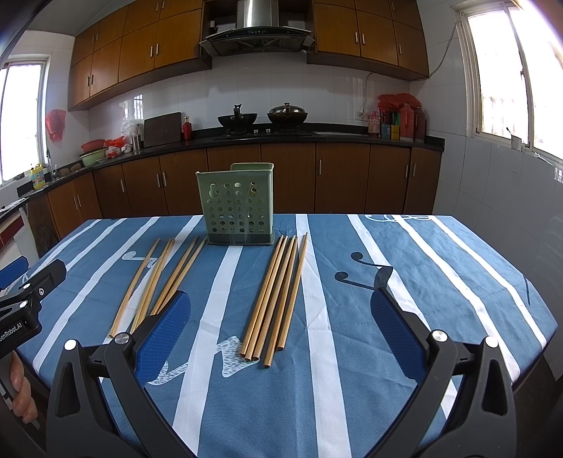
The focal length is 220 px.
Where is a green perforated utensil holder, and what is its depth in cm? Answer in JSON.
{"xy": [237, 197], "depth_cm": 36.3}
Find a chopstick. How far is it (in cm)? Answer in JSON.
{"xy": [302, 255], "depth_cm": 36.9}
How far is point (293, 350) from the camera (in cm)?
20.9
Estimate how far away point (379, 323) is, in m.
0.096
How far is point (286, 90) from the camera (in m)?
1.685
